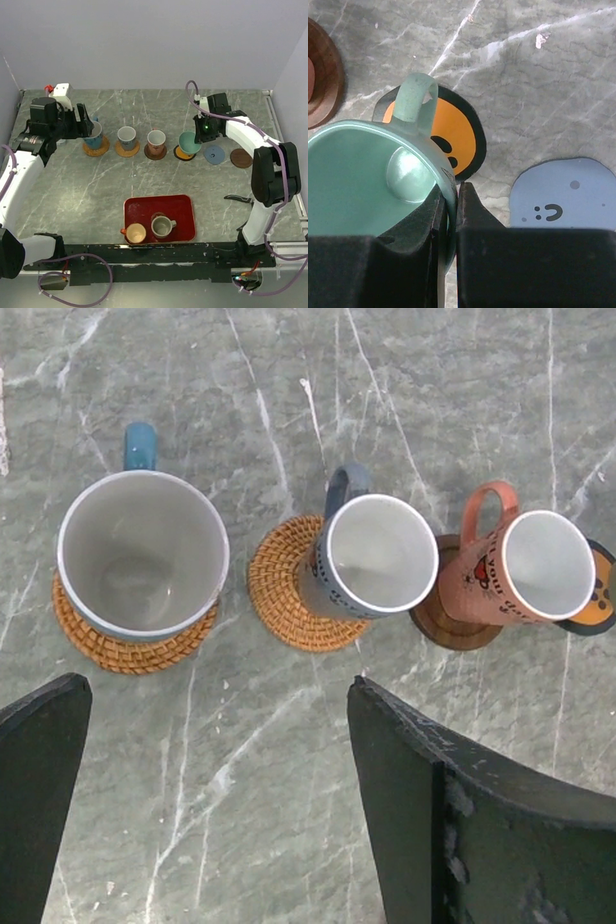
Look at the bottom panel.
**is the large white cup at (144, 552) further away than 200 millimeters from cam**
Yes

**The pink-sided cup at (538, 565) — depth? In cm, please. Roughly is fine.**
Approximately 39 centimeters.

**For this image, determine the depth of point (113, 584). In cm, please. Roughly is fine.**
About 35 centimeters.

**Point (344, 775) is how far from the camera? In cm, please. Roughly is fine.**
Roughly 39 centimeters from the viewpoint.

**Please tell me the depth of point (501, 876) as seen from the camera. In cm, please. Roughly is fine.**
That's 7 centimeters.

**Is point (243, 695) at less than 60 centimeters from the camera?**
Yes

